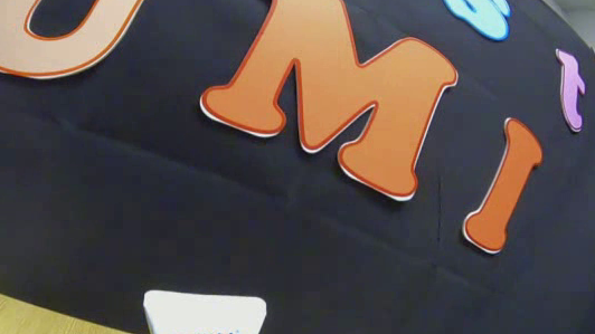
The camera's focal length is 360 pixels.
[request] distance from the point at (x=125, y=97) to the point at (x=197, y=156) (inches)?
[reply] Estimated: 5.7 inches.
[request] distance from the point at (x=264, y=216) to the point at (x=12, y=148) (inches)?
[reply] Estimated: 15.8 inches.
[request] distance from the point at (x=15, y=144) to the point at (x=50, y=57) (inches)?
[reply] Estimated: 6.4 inches.
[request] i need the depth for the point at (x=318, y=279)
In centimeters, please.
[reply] The camera is 56.3 centimeters from the point at (x=318, y=279).
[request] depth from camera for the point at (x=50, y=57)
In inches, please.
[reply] Roughly 16.8 inches.
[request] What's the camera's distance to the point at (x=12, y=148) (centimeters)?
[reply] 40.8 centimeters.
